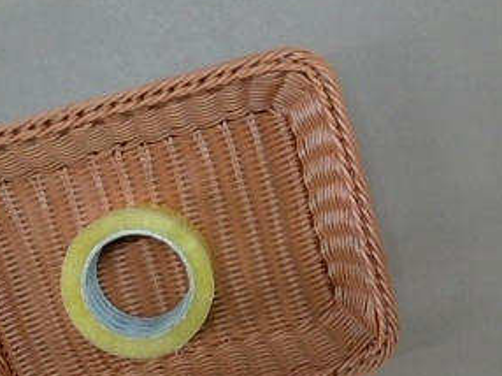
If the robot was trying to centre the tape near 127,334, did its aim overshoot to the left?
No
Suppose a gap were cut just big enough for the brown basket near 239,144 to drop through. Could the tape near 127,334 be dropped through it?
Yes
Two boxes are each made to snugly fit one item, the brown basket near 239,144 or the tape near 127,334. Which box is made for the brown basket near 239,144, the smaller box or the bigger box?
The bigger box
